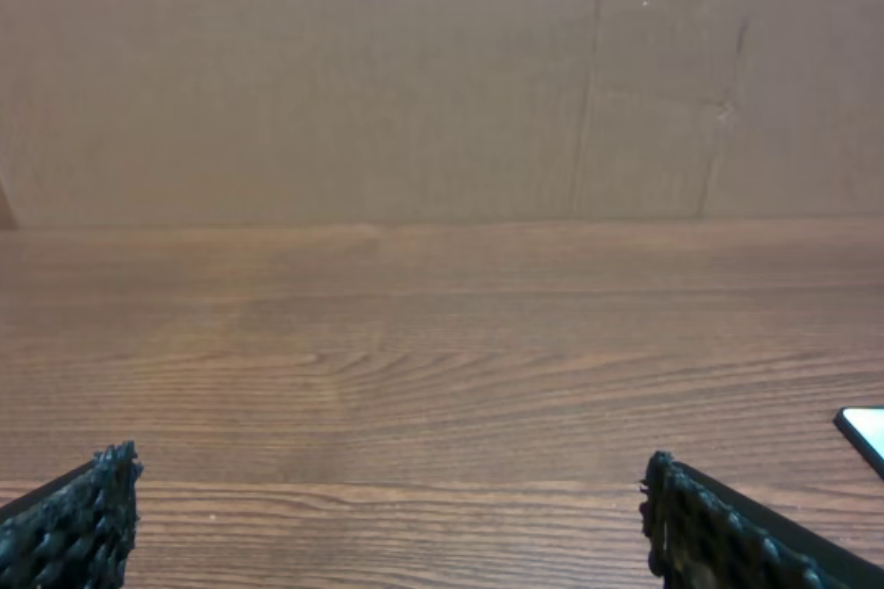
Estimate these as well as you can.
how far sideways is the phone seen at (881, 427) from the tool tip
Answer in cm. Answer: Right: 28.4 centimeters.
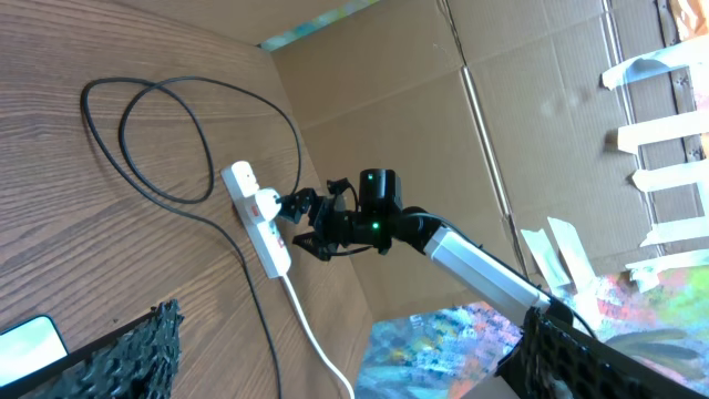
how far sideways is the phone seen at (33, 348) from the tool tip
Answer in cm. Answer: Left: 25.1 centimeters.
